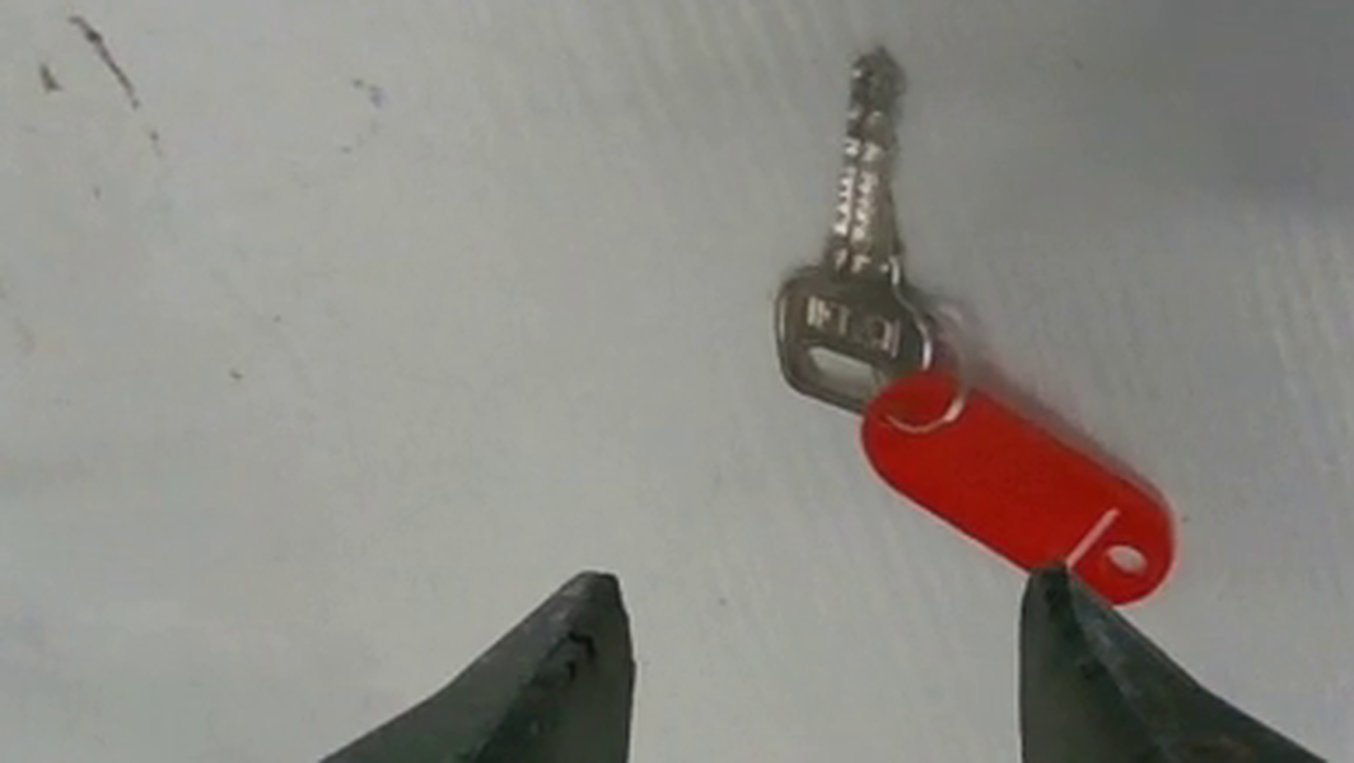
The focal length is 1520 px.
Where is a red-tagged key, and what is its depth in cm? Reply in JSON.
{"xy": [960, 449], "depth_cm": 21.6}
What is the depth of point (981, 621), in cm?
23.7
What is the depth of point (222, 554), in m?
0.31
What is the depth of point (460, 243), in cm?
24.4
